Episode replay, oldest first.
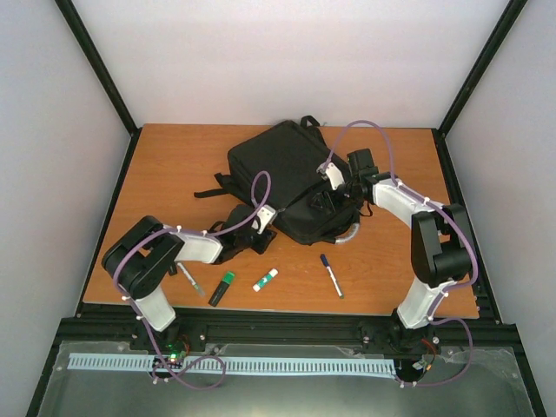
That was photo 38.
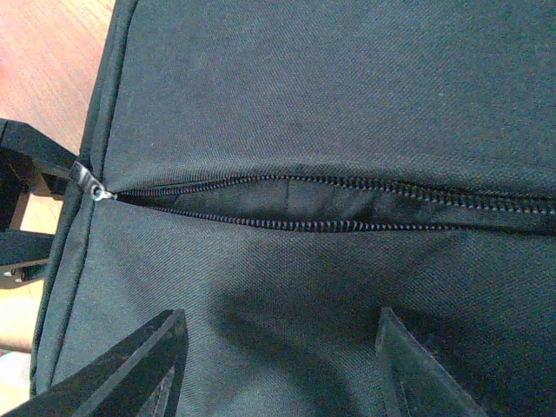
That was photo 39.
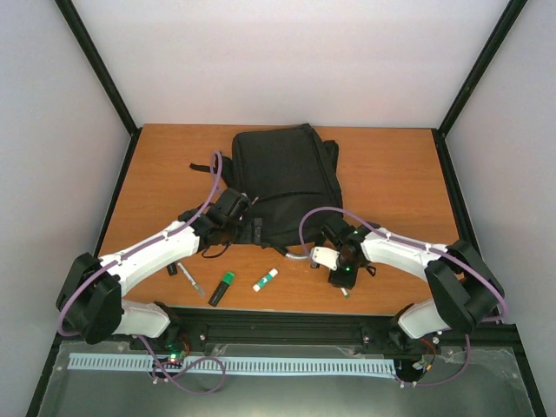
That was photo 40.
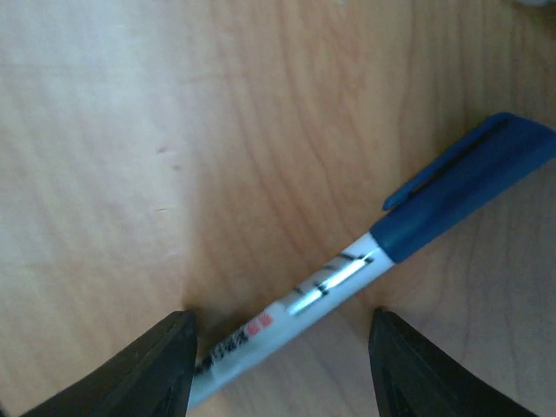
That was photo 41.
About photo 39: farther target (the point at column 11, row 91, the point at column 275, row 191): point at column 11, row 91
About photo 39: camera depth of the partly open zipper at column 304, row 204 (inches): 4
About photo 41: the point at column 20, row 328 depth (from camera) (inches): 4
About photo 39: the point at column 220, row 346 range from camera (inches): 4
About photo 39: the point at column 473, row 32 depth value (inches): 3
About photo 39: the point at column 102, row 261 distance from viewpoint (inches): 5
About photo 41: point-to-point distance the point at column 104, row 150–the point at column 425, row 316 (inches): 4
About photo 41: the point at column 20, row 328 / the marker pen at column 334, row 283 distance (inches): 4
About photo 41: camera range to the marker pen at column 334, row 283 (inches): 3
